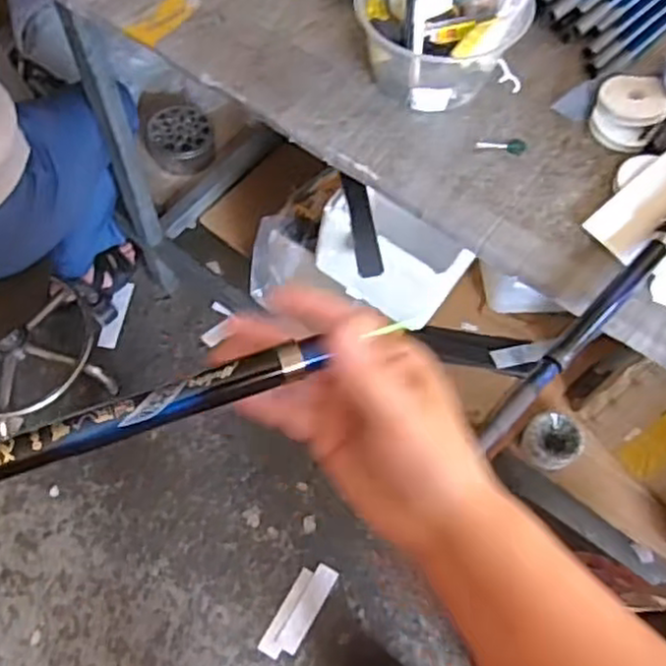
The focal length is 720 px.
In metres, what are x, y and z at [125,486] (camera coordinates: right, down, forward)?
(-0.415, 0.302, 1.384)

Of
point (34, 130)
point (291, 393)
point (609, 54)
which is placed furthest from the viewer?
point (34, 130)

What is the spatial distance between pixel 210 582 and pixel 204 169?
2.743ft

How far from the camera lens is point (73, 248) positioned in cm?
139.4

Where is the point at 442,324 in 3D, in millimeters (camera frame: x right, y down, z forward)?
(199, -18, 1420)

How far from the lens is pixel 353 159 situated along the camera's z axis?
2.403 feet

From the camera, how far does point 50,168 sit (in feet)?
3.181

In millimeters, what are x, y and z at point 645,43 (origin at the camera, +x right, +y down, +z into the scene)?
(323, -306, 805)

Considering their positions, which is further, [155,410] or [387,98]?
[387,98]

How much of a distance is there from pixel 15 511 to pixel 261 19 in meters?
1.032

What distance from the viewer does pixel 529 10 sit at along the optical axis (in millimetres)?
704

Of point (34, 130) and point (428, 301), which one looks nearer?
point (34, 130)

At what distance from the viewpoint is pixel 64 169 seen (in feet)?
3.286

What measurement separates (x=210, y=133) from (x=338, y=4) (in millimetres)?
763

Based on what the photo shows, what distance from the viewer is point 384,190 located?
28.55 inches

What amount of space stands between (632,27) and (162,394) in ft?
2.371

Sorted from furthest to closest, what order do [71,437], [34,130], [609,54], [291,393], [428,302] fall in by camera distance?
[428,302] → [34,130] → [609,54] → [291,393] → [71,437]

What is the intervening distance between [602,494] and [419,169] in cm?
76.6

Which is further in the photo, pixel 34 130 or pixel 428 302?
pixel 428 302

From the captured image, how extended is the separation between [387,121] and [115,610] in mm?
995

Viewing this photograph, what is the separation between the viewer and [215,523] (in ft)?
4.469

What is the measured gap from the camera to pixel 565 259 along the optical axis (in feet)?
2.262

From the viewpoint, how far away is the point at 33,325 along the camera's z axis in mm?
1368
